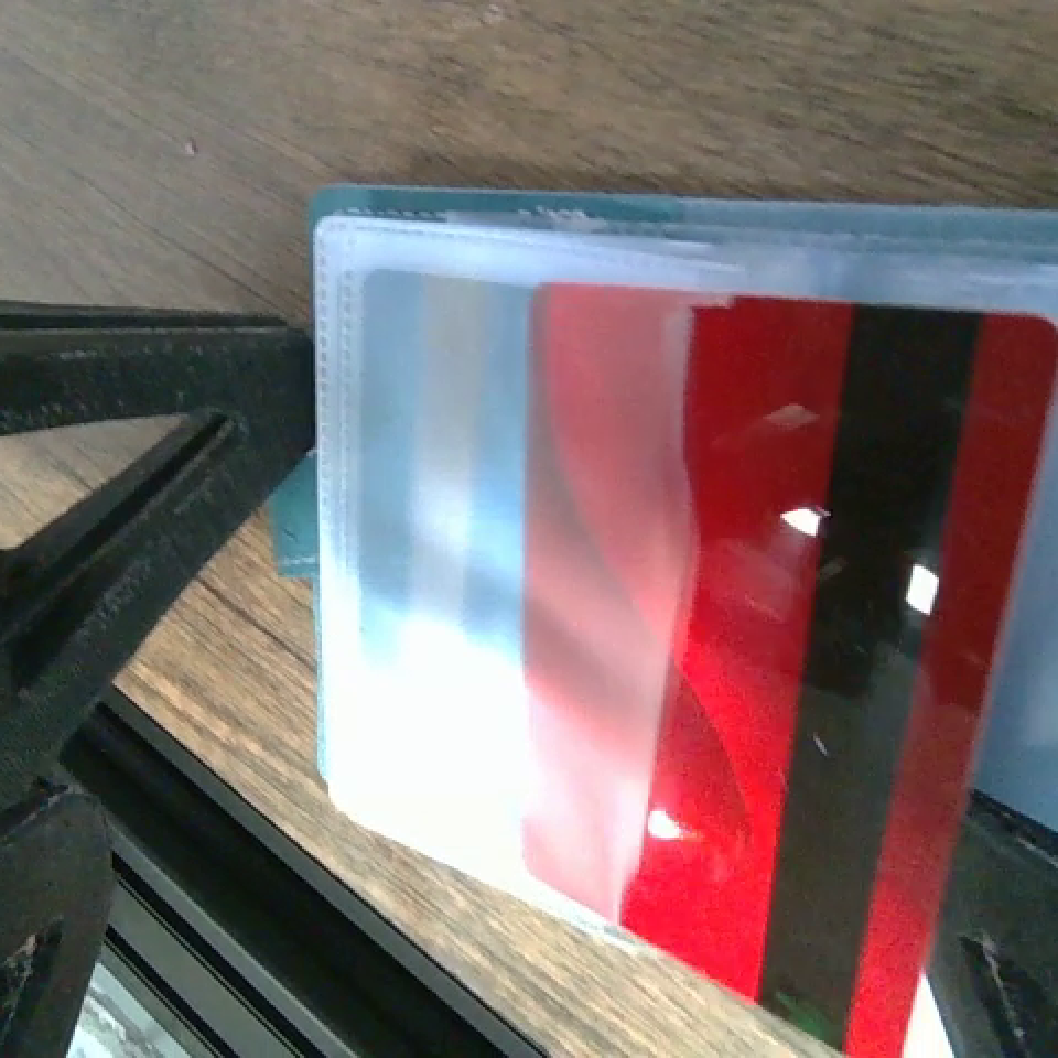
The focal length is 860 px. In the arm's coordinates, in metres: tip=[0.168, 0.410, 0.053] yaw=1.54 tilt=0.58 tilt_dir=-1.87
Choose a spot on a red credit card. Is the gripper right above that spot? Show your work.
Red credit card: pixel (779, 486)
Spot straight below the gripper: (591, 756)
Error right in the picture: about 0.021 m
Error up in the picture: about 0.039 m
Picture right, in the arm's axes = (cos(yaw), sin(yaw)) = (cos(1.54), sin(1.54)) = (0.031, 1.000)
Picture up, in the arm's axes = (-sin(yaw), cos(yaw)) = (-1.000, 0.031)
Move = error right * picture right + error up * picture up = 0.021 * (0.031, 1.000) + 0.039 * (-1.000, 0.031) = (-0.038, 0.022) m
Target = tip + move = (0.168, 0.410) + (-0.038, 0.022) = (0.130, 0.432) m
Distance to move = sqrt((-0.038)^2 + 0.022^2) = 0.044 m
Lined up (within 0.02 m)? 0.044 >= 0.02, so no
